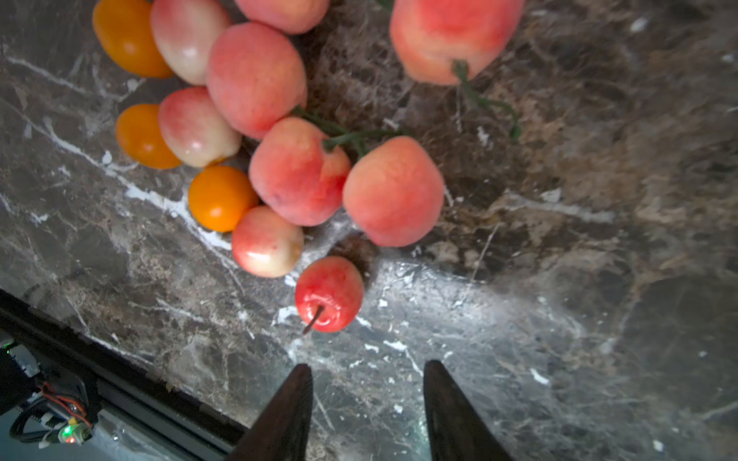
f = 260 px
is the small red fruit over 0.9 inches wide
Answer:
Yes
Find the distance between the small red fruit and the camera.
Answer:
~5 inches
